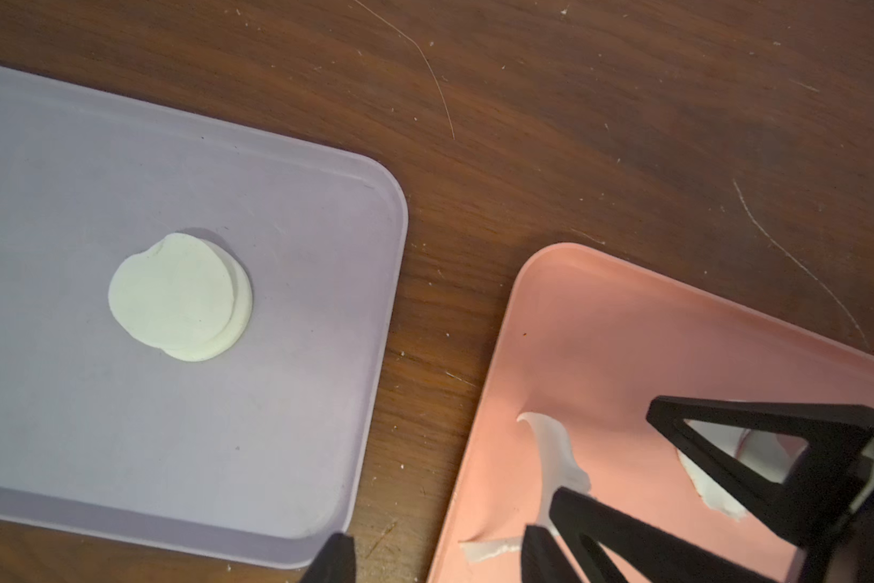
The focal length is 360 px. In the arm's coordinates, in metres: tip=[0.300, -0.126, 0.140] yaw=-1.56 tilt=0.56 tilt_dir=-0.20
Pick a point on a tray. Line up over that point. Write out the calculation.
Tray: at (63, 430)
Spot straight below the gripper: (392, 436)
Error right in the image: about -0.185 m
Error up in the image: about 0.009 m
Image right, in the arm's axes = (cos(yaw), sin(yaw)) = (cos(-1.56), sin(-1.56)) = (0.011, -1.000)
Image up, in the arm's axes = (-sin(yaw), cos(yaw)) = (1.000, 0.011)
Move = error right * image right + error up * image up = -0.185 * (0.011, -1.000) + 0.009 * (1.000, 0.011) = (0.007, 0.185) m
Target = tip + move = (0.300, -0.126) + (0.007, 0.185) = (0.307, 0.059) m
Distance to move = sqrt(0.007^2 + 0.185^2) = 0.185 m
Lined up before the move (within 0.02 m)? 0.185 >= 0.02, so no
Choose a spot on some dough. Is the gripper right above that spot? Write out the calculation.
Dough: at (170, 289)
Spot straight below the gripper: (392, 436)
Error right in the image: about -0.126 m
Error up in the image: about 0.082 m
Image right, in the arm's axes = (cos(yaw), sin(yaw)) = (cos(-1.56), sin(-1.56)) = (0.011, -1.000)
Image up, in the arm's axes = (-sin(yaw), cos(yaw)) = (1.000, 0.011)
Move = error right * image right + error up * image up = -0.126 * (0.011, -1.000) + 0.082 * (1.000, 0.011) = (0.081, 0.127) m
Target = tip + move = (0.300, -0.126) + (0.081, 0.127) = (0.381, 0.001) m
Distance to move = sqrt(0.081^2 + 0.127^2) = 0.151 m
Lined up (within 0.02 m)? 0.151 >= 0.02, so no
